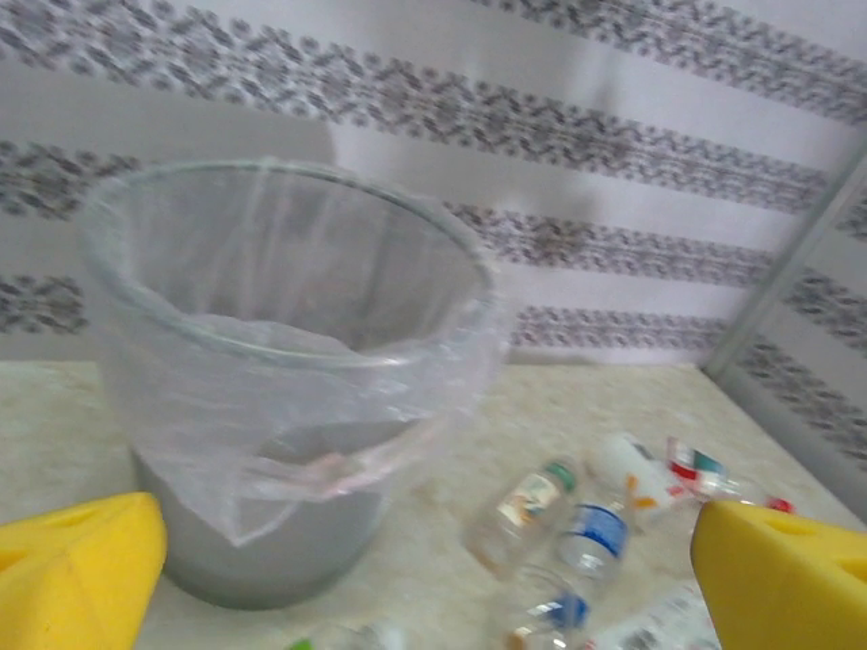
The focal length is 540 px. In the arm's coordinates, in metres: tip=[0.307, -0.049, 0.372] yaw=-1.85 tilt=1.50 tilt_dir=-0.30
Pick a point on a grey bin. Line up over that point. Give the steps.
Grey bin: at (384, 348)
Spot straight below the gripper: below the image
Error right in the image ≈ -0.003 m
Error up in the image ≈ 0.164 m
Image right, in the arm's axes = (cos(yaw), sin(yaw)) = (cos(-1.85), sin(-1.85)) = (-0.276, -0.961)
Image up, in the arm's axes = (-sin(yaw), cos(yaw)) = (0.961, -0.276)
Move = error right · image right + error up · image up = -0.003 · (-0.276, -0.961) + 0.164 · (0.961, -0.276) = (0.158, -0.042) m
Target = tip + move = (0.307, -0.049) + (0.158, -0.042) = (0.465, -0.091) m
Distance to move = √(0.158² + (-0.042)²) = 0.163 m
Lined up before the move (within 0.02 m)? 0.163 ≥ 0.02, so no
